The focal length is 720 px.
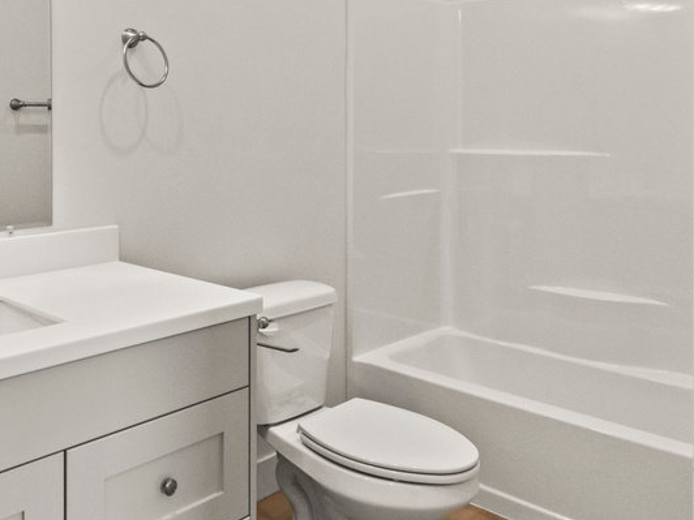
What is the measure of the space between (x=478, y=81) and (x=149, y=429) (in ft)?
7.26

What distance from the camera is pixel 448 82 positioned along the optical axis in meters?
3.05

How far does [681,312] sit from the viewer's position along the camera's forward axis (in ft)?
8.66

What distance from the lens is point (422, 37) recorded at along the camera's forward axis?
2904 mm

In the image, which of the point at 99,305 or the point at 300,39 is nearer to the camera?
the point at 99,305

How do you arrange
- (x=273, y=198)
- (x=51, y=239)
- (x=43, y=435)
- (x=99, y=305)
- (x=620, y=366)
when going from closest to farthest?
(x=43, y=435), (x=99, y=305), (x=51, y=239), (x=273, y=198), (x=620, y=366)

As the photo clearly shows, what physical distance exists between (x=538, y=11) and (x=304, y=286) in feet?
4.72

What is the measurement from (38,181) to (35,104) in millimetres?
188

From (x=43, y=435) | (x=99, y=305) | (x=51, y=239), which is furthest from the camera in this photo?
(x=51, y=239)

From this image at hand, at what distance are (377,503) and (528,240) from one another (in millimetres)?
1460

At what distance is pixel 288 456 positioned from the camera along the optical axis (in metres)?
1.98

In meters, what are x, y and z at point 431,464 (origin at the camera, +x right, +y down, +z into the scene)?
(0.19, 0.49, 1.82)

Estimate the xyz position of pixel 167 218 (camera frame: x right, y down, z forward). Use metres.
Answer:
(-0.51, -0.12, 1.99)

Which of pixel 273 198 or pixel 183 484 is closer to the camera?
pixel 183 484

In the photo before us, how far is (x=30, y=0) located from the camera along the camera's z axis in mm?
1587

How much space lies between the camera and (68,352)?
110 cm

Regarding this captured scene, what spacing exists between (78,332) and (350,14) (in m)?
1.78

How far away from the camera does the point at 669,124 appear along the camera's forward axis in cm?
261

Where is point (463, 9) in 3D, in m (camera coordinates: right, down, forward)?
(0.46, -1.03, 3.04)

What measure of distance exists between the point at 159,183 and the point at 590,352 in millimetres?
1727

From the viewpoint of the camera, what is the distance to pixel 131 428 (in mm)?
1238

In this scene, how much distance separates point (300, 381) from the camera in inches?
85.1
